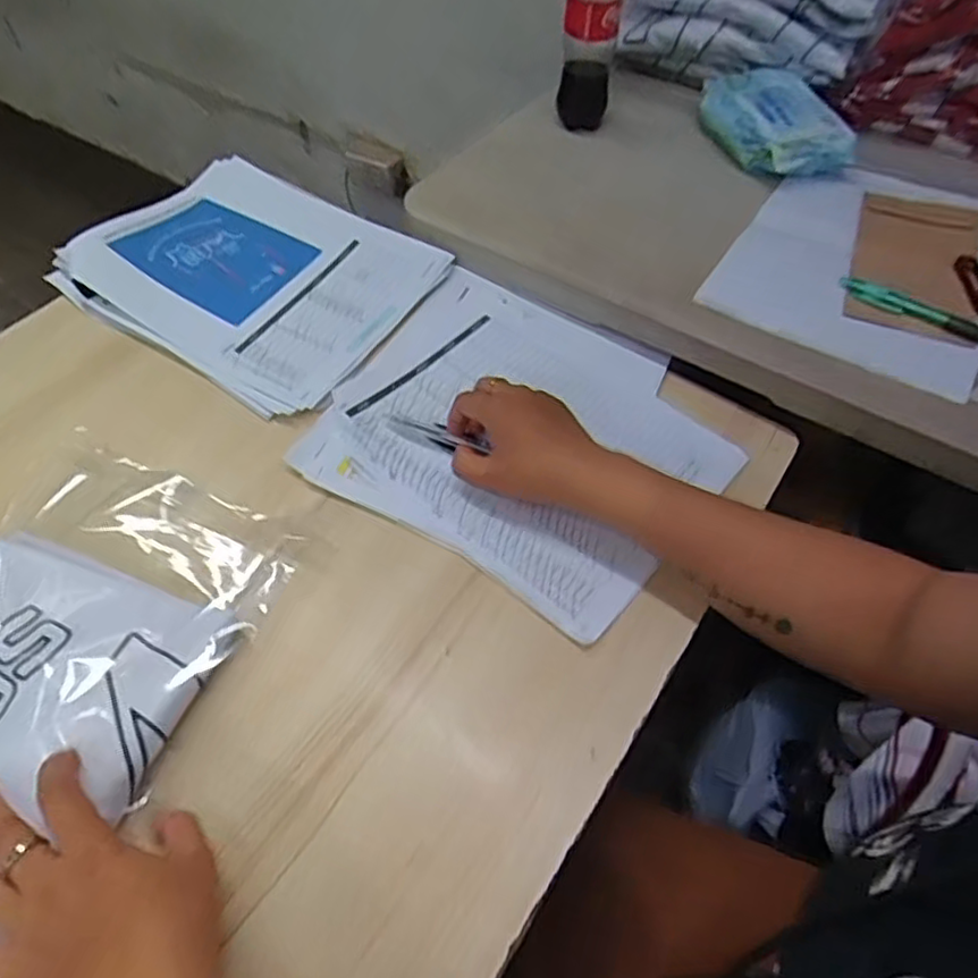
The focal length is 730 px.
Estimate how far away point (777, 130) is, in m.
0.729
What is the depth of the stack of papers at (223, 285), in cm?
66.6
